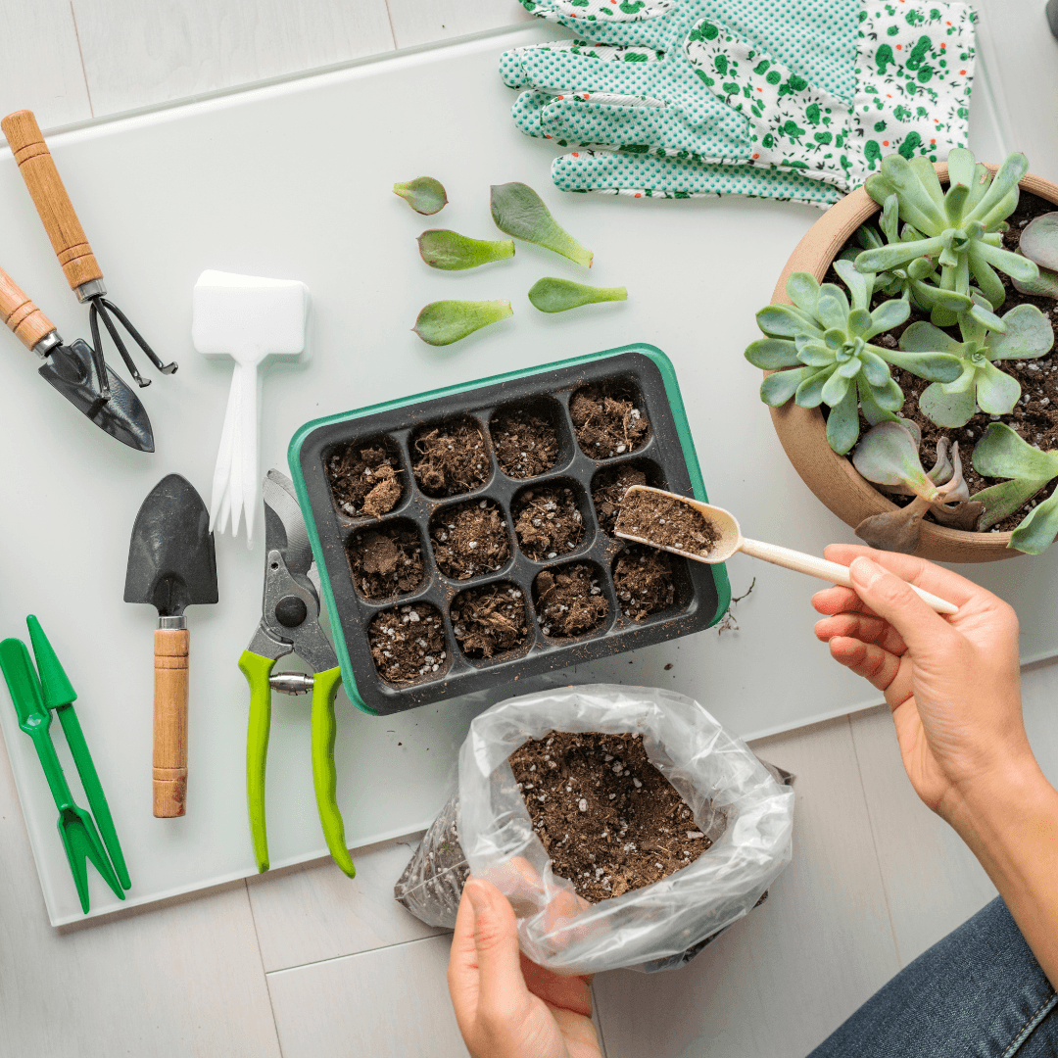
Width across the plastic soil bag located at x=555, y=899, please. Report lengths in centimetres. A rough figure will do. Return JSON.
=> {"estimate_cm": 18}
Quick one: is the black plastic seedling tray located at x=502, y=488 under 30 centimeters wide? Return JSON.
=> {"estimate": true}
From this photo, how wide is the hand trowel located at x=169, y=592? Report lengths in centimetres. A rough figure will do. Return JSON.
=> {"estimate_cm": 5}
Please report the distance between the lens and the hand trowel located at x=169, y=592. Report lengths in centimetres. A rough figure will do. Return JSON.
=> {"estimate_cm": 59}
